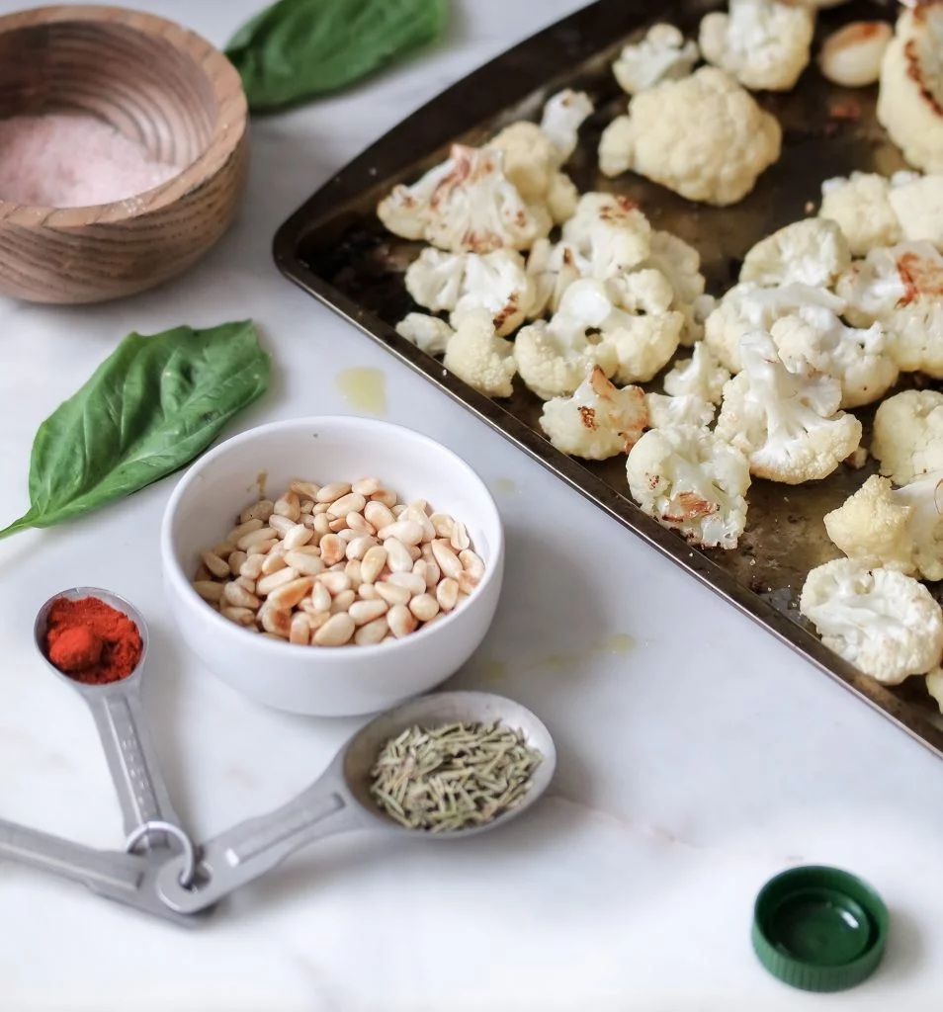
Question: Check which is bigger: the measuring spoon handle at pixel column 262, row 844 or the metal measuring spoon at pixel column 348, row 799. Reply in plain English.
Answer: The bigger one is the metal measuring spoon.

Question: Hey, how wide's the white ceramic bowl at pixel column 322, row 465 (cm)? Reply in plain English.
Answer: I'd say 7.9 cm.

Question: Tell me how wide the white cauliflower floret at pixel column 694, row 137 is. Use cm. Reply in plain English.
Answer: I'd estimate 5.4 cm.

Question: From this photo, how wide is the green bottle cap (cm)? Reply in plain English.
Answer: 2.9 cm wide.

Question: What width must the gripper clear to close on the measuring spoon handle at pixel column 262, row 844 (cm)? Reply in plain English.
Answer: Somewhere near 1.1 cm.

